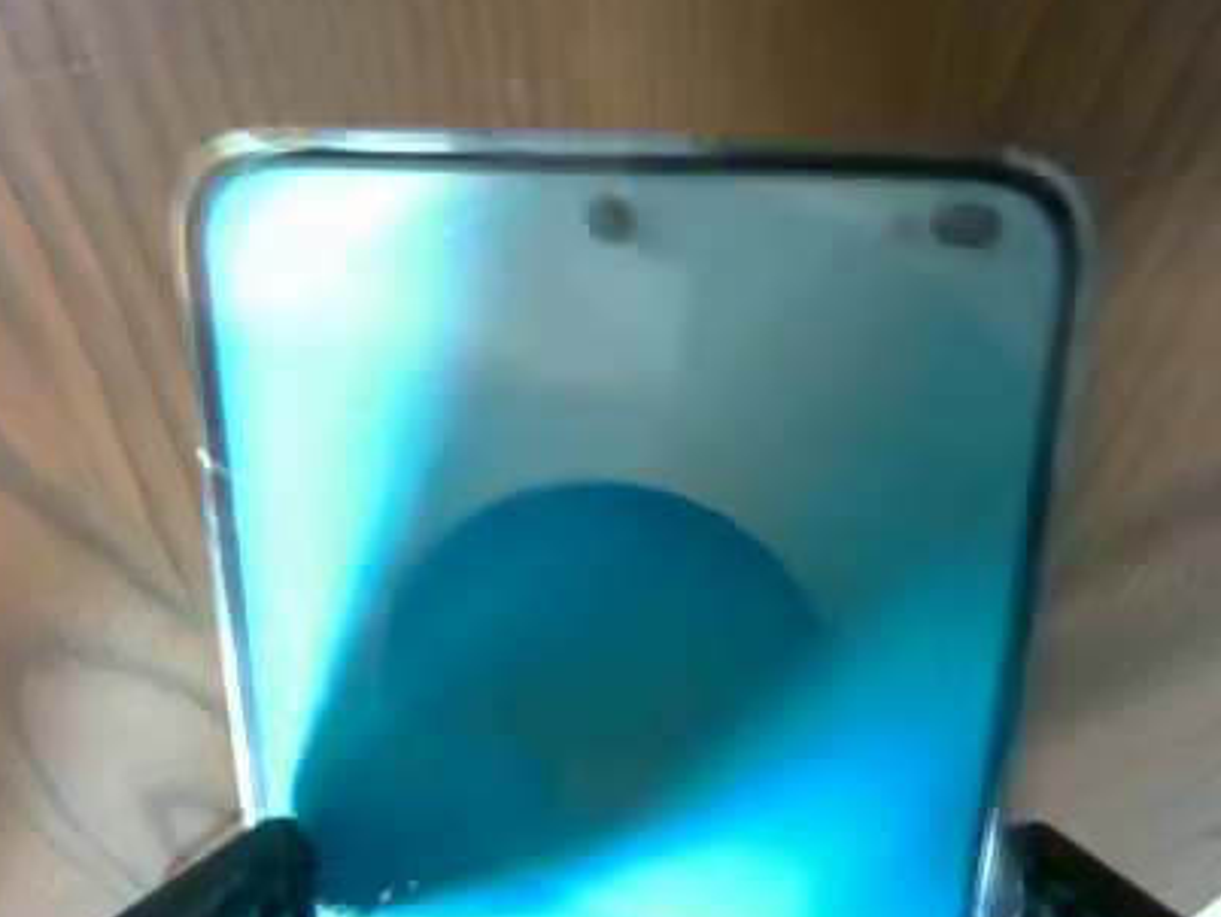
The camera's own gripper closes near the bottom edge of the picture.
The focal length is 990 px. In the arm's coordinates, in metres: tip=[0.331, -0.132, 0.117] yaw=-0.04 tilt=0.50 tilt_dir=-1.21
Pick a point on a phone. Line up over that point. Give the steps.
Phone: pixel (633, 387)
Spot straight below the gripper: (635, 878)
Gap right in the picture ≈ 0.004 m
Gap up in the picture ≈ 0.044 m
Picture right, in the arm's axes = (cos(yaw), sin(yaw)) = (cos(-0.04), sin(-0.04)) = (0.999, -0.040)
Picture up, in the arm's axes = (-sin(yaw), cos(yaw)) = (0.040, 0.999)
Move = gap right * picture right + gap up * picture up = 0.004 * (0.999, -0.040) + 0.044 * (0.040, 0.999) = (0.006, 0.044) m
New position = tip + move = (0.331, -0.132) + (0.006, 0.044) = (0.337, -0.088) m
Distance to move = sqrt(0.006^2 + 0.044^2) = 0.044 m
Lined up already (within 0.02 m)? 0.044 >= 0.02, so no
